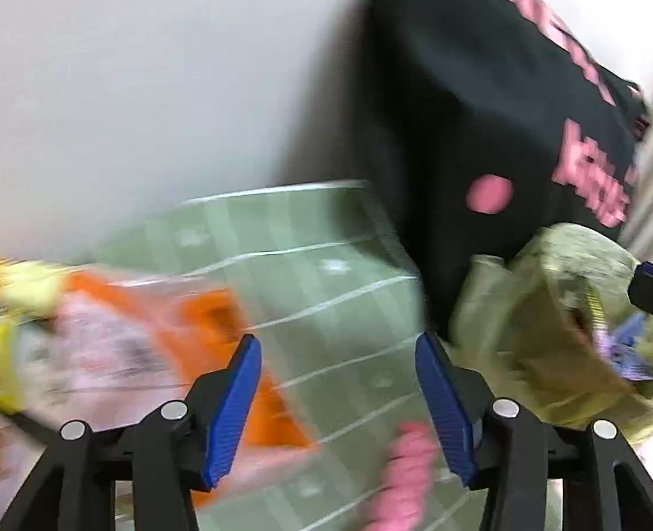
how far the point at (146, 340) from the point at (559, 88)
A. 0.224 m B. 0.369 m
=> B. 0.369 m
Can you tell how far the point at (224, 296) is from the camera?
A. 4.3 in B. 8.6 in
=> B. 8.6 in
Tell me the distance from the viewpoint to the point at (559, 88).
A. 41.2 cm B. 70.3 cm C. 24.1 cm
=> C. 24.1 cm
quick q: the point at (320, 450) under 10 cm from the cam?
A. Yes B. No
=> B. No
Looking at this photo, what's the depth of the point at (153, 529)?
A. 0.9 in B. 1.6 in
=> B. 1.6 in
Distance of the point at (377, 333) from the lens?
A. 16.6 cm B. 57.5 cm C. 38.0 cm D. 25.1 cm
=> D. 25.1 cm
